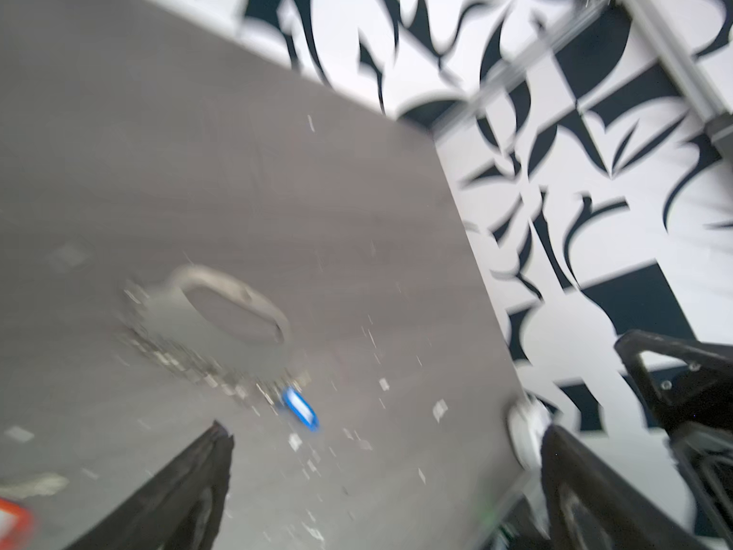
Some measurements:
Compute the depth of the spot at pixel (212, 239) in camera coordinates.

13.5 inches

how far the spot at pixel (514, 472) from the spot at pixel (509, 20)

30.8 inches

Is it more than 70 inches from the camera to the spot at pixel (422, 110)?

no

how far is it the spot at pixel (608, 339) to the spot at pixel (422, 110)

24.2 inches

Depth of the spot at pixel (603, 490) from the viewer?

2.8 inches

